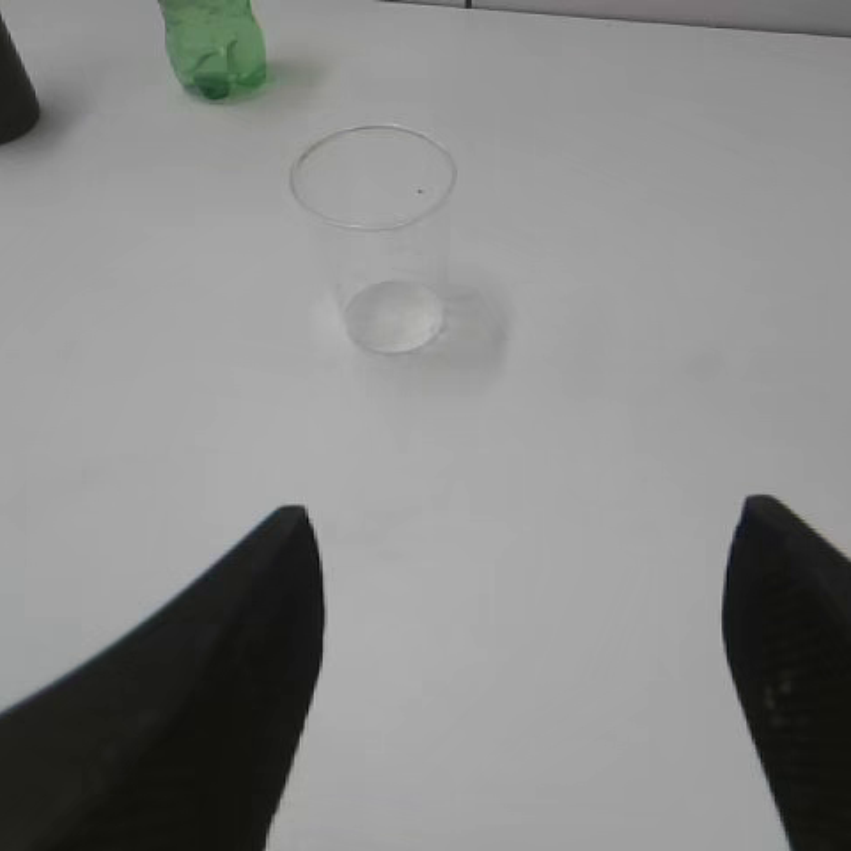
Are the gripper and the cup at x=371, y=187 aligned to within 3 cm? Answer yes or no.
No
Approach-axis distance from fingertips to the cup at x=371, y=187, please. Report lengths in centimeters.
Roughly 34.2 cm.
